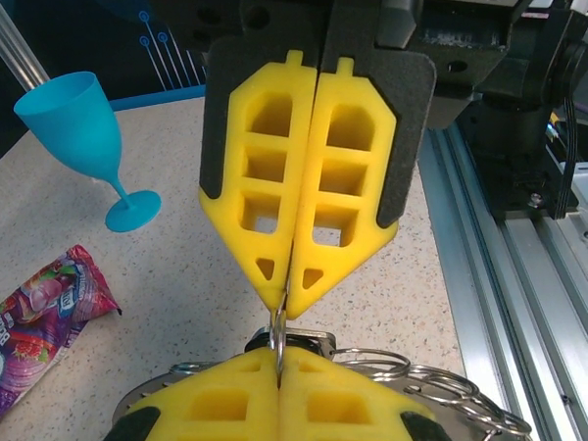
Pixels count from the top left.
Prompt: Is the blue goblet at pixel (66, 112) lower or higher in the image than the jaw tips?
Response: The blue goblet at pixel (66, 112) is higher in the image.

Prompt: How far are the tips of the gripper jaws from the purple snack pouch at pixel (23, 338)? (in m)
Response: roughly 0.326m

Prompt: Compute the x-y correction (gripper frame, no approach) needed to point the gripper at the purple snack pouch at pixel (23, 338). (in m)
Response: You'd move 0.222m to the left and 0.160m down.

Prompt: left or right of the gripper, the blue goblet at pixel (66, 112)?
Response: Hmm, left.

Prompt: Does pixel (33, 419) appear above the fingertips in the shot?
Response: No.

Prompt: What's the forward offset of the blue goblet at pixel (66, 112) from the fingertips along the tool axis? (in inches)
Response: About 11.3in along the axis.

